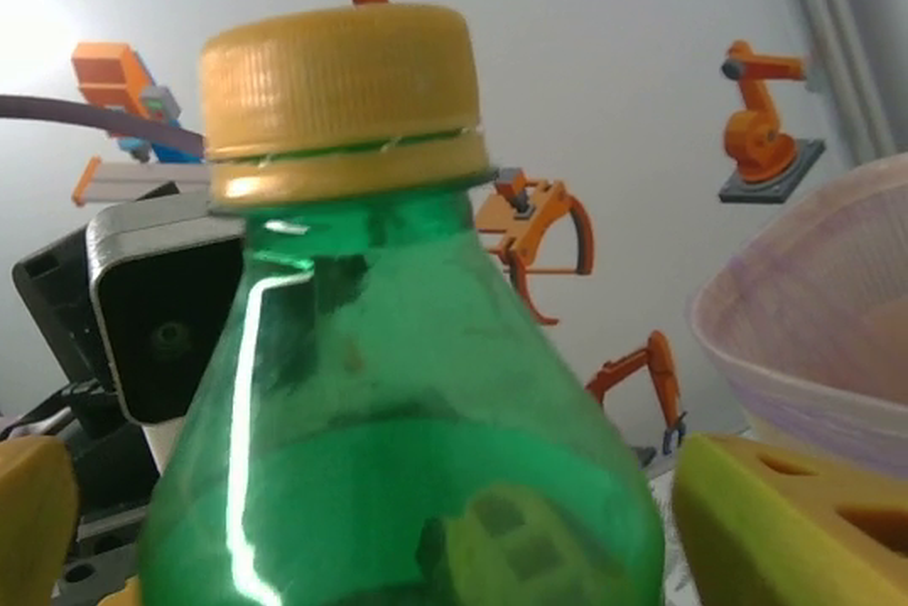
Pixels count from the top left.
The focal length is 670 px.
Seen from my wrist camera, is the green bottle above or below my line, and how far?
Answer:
Up 14mm.
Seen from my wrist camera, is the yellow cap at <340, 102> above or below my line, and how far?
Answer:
Up 50mm.
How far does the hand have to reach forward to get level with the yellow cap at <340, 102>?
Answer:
11mm.
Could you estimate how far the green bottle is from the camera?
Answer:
76mm.
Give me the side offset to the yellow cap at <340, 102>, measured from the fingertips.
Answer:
Left 4mm.
